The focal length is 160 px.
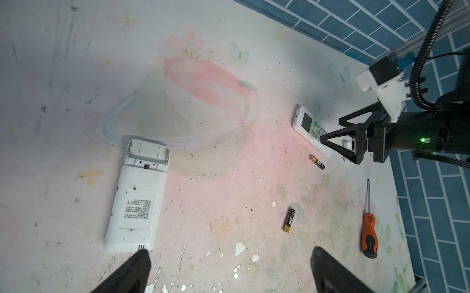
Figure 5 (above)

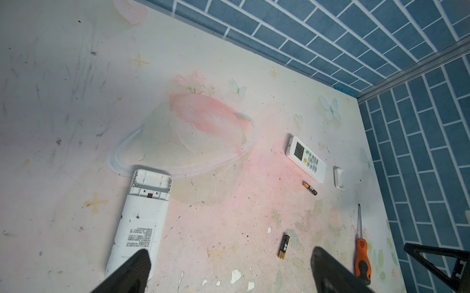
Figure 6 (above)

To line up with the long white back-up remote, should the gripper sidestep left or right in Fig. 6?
left
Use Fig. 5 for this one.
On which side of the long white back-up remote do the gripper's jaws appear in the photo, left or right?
right
